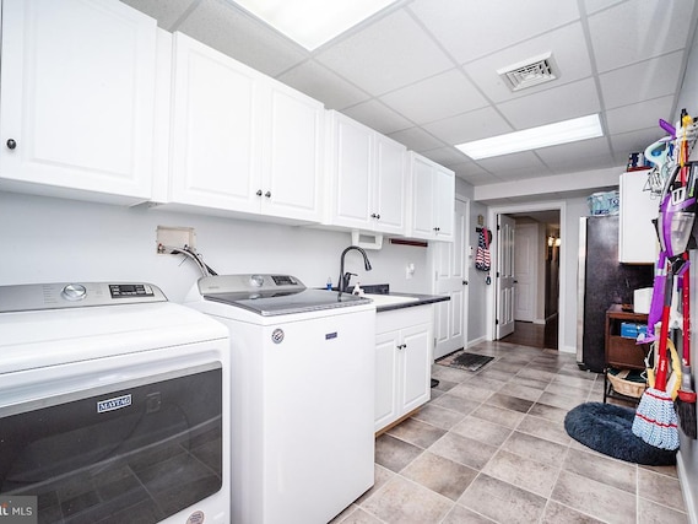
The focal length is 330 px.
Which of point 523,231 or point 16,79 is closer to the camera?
point 16,79

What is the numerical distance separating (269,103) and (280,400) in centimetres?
151

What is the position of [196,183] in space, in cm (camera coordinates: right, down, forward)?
(-71, -36, 154)

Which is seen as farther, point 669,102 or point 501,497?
point 669,102

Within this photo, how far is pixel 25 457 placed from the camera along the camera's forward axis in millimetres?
797

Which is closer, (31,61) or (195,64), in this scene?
(31,61)

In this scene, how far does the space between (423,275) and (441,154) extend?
1417mm

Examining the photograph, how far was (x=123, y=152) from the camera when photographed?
4.33 feet

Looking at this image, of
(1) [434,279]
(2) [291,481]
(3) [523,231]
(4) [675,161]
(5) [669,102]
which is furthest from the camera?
(3) [523,231]

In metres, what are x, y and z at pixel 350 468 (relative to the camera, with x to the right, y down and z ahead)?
(0.00, 1.02, 1.65)

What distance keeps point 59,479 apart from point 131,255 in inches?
42.2

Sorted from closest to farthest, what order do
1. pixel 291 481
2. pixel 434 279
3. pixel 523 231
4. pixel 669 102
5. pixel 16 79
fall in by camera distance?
pixel 16 79 → pixel 291 481 → pixel 669 102 → pixel 434 279 → pixel 523 231

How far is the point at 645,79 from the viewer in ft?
7.04

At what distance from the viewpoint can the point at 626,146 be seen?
3.33 meters

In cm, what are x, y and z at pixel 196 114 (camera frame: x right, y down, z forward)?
(-71, -68, 154)

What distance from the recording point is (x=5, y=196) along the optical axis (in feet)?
4.40

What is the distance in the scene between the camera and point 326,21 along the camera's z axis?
5.51 feet

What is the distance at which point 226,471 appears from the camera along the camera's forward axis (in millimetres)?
1200

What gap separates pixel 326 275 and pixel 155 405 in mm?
1821

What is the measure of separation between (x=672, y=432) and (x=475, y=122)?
93.7 inches

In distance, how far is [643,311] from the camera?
10.1 feet

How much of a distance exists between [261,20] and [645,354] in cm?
401

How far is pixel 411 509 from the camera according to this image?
166 cm
